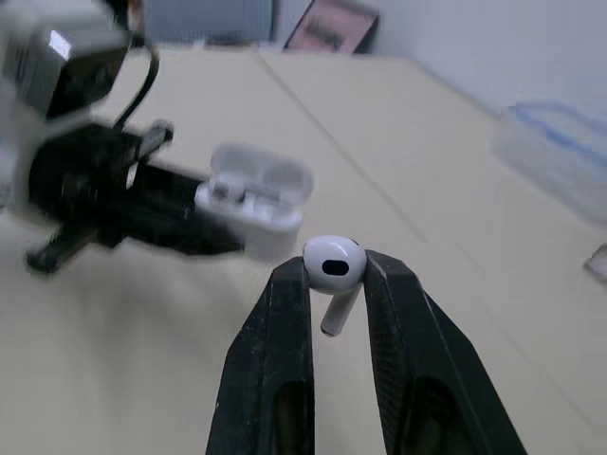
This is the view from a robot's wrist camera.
Query: I want to know how far the surface at (413, 299) is from the camera. (in cm)
Result: Around 7cm.
Query: I want to know how far the surface at (590, 202) is from the camera. (in cm)
Result: Around 45cm.
Query: I want to know how far the surface at (339, 251) is from the camera. (in cm)
Result: Around 9cm.
Query: I want to know how far the surface at (25, 96) is from the camera. (in cm)
Result: Around 15cm.
Query: I want to know how far the surface at (209, 191) is from the camera. (in cm)
Result: Around 17cm.
